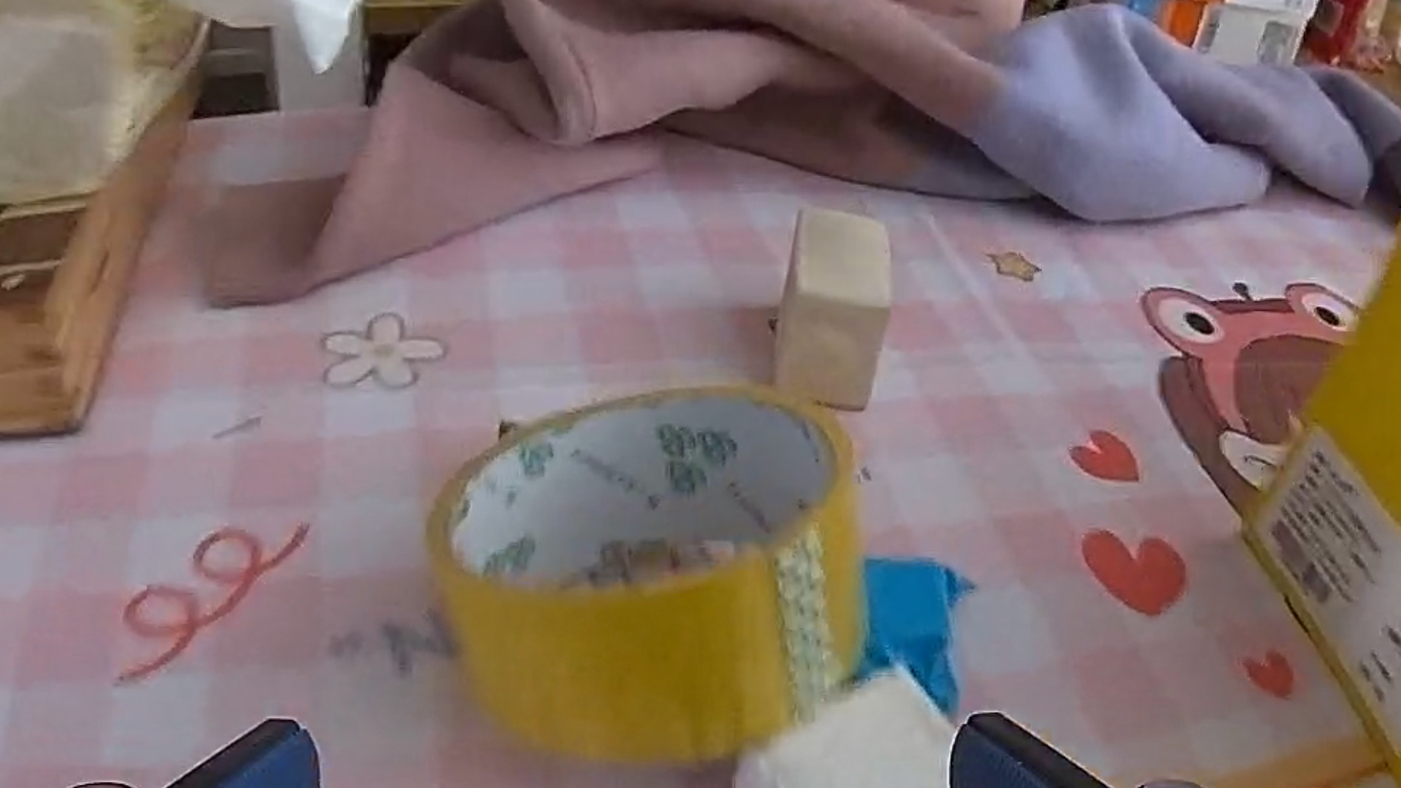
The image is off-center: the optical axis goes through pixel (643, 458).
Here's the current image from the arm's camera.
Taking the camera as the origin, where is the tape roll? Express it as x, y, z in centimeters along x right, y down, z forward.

(0.2, 2.1, 19.0)

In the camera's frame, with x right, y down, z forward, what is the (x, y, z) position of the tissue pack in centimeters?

(-17.0, -11.2, 26.0)

